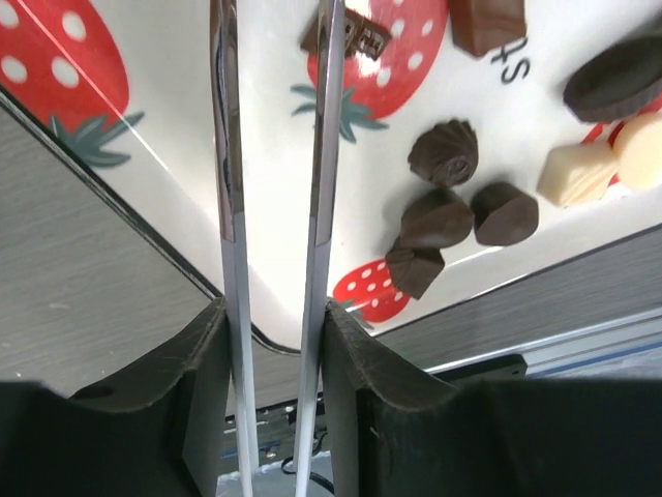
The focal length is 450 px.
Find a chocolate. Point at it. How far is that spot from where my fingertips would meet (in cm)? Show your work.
Where the fingertips would meet: at (273, 308), depth ~ 14.9 cm
Chocolate: at (625, 78), depth ~ 16.4 cm
Ahead = object depth - fingertip depth = 16.4 - 14.9 = 1.5 cm
Right of the fingertips ~ 13.0 cm
Down from the fingertips ~ -8.3 cm
Distance = sqrt(ahead**2 + right**2 + down**2) = sqrt(1.5**2 + 13.0**2 + (-8.3)**2) = 15.5 cm
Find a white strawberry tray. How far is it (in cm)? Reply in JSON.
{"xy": [95, 62], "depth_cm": 14.9}
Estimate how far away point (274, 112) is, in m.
0.173
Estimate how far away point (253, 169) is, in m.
0.190
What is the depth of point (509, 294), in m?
0.297
